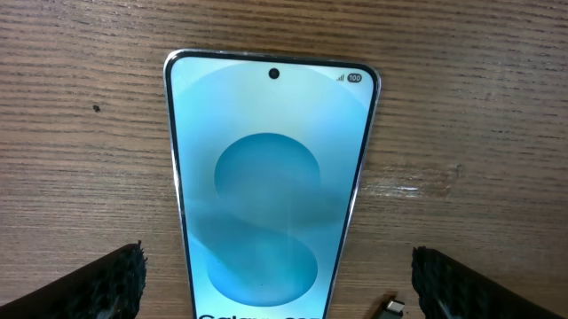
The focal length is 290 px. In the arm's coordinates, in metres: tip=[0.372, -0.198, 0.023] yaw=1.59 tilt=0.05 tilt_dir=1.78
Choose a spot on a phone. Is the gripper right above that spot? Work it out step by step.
Phone: pixel (271, 113)
Where the gripper would land: (279, 215)
Error right in the picture ≈ -0.002 m
Error up in the picture ≈ 0.043 m
Picture right, in the arm's axes = (cos(yaw), sin(yaw)) = (cos(1.59), sin(1.59)) = (-0.019, 1.000)
Picture up, in the arm's axes = (-sin(yaw), cos(yaw)) = (-1.000, -0.019)
Move = error right · picture right + error up · picture up = -0.002 · (-0.019, 1.000) + 0.043 · (-1.000, -0.019) = (-0.043, -0.003) m
Goal = tip + move = (0.372, -0.198) + (-0.043, -0.003) = (0.329, -0.201) m
Distance to move = √((-0.043)² + (-0.003)²) = 0.043 m
Lined up (within 0.02 m)? 0.043 ≥ 0.02, so no
